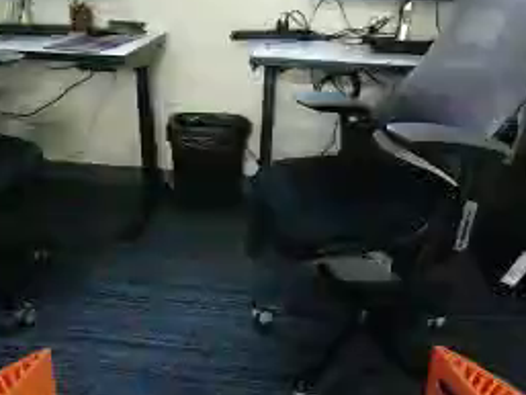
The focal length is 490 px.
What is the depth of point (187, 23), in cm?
214.1
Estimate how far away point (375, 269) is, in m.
1.212
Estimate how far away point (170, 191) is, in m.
2.472
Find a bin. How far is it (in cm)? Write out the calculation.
Pixel: (207, 156)
Opposite edges: (172, 161), (242, 161)
Apparent size = 242 - 172 = 70 px
Physical size: about 31.7 cm
Distance = focal length * physical size / apparent size = 490 * 31.7 / 70 = 221.9 cm
